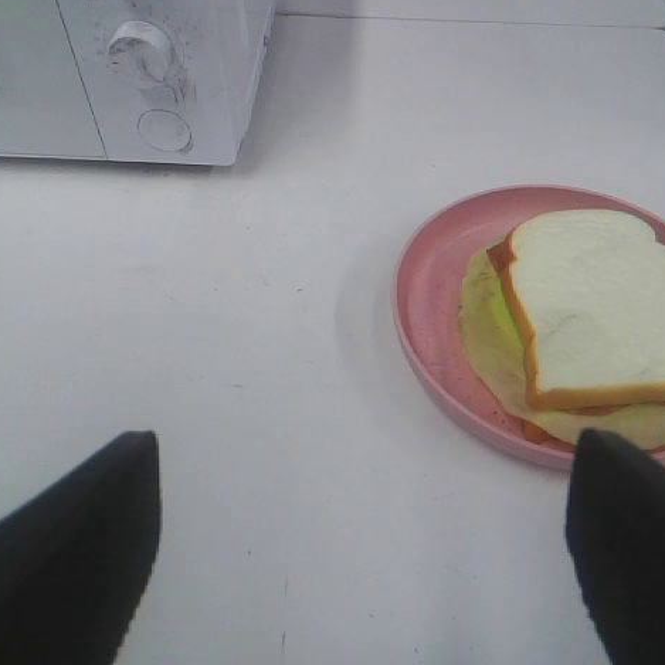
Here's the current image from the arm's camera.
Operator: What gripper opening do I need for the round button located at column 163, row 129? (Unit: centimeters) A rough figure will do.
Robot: 4 cm or so.
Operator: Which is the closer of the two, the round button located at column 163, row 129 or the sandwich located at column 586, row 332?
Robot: The sandwich is closer.
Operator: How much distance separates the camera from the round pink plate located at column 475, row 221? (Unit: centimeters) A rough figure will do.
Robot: Maybe 48 cm.
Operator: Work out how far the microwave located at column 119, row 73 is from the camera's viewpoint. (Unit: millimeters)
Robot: The microwave located at column 119, row 73 sits about 437 mm away.
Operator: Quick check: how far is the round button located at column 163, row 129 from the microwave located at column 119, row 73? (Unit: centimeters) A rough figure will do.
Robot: Looks like 6 cm.
